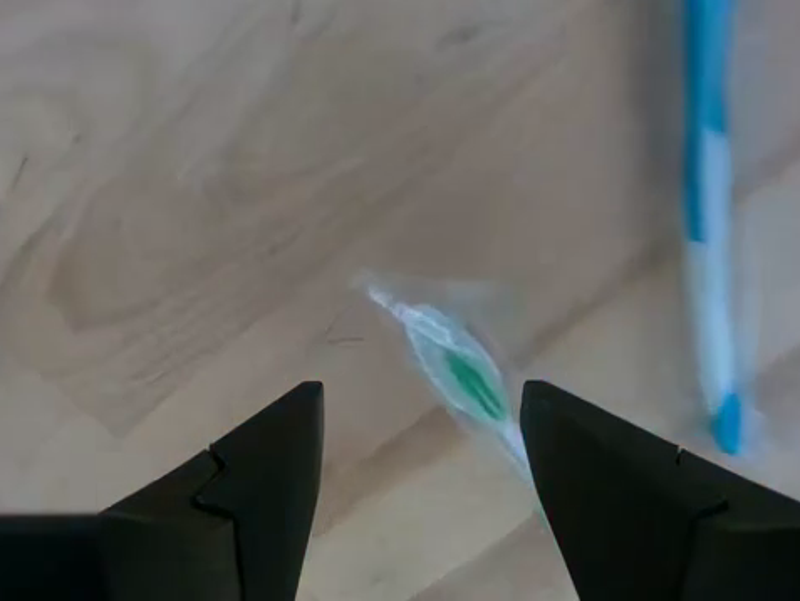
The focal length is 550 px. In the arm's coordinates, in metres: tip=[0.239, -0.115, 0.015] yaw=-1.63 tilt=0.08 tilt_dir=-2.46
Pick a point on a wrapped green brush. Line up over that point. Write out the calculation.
Wrapped green brush: at (458, 373)
Going straight down, the gripper lands at: (408, 348)
Gap right in the image ≈ 0.012 m
Gap up in the image ≈ -0.007 m
Image right, in the arm's axes = (cos(yaw), sin(yaw)) = (cos(-1.63), sin(-1.63)) = (-0.059, -0.998)
Image up, in the arm's axes = (-sin(yaw), cos(yaw)) = (0.998, -0.059)
Move = gap right × image right + gap up × image up = 0.012 × (-0.059, -0.998) + (-0.007) × (0.998, -0.059) = (-0.008, -0.012) m
Goal = tip + move = (0.239, -0.115) + (-0.008, -0.012) = (0.231, -0.127) m
Distance to move = √((-0.008)² + (-0.012)²) = 0.014 m
Lined up to begin with (within 0.02 m)? 0.014 < 0.02, so yes
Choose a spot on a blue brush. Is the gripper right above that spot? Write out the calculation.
Blue brush: at (710, 215)
Going straight down, the gripper lands at: (408, 348)
Gap right in the image ≈ 0.062 m
Gap up in the image ≈ 0.033 m
Image right, in the arm's axes = (cos(yaw), sin(yaw)) = (cos(-1.63), sin(-1.63)) = (-0.059, -0.998)
Image up, in the arm's axes = (-sin(yaw), cos(yaw)) = (0.998, -0.059)
Move = gap right × image right + gap up × image up = 0.062 × (-0.059, -0.998) + 0.033 × (0.998, -0.059) = (0.029, -0.064) m
Goal = tip + move = (0.239, -0.115) + (0.029, -0.064) = (0.268, -0.179) m
Distance to move = √(0.029² + (-0.064)²) = 0.070 m
Lined up (within 0.02 m)? 0.070 ≥ 0.02, so no
